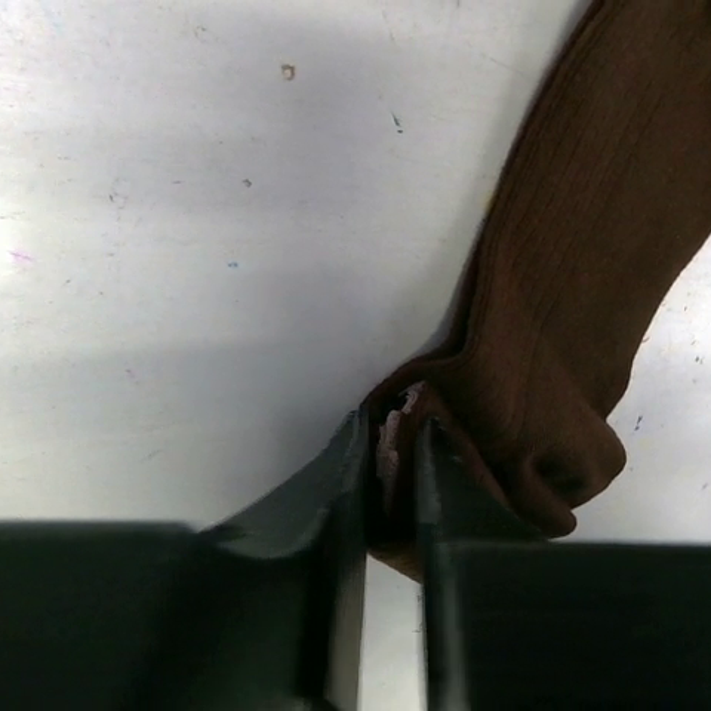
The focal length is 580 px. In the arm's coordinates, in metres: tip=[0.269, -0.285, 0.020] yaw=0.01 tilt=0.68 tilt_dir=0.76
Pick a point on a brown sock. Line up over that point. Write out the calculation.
Brown sock: pixel (668, 97)
Spot straight below the gripper: (398, 428)
Error right in the picture ≈ 0.085 m
Error up in the picture ≈ 0.078 m
Picture right, in the arm's axes = (cos(yaw), sin(yaw)) = (cos(0.01), sin(0.01)) = (1.000, 0.010)
Picture up, in the arm's axes = (-sin(yaw), cos(yaw)) = (-0.010, 1.000)
Move = error right * picture right + error up * picture up = 0.085 * (1.000, 0.010) + 0.078 * (-0.010, 1.000) = (0.084, 0.079) m
New position = tip + move = (0.269, -0.285) + (0.084, 0.079) = (0.353, -0.206) m
Distance to move = sqrt(0.084^2 + 0.079^2) = 0.115 m
Lined up before moving (within 0.02 m)? 0.115 >= 0.02, so no
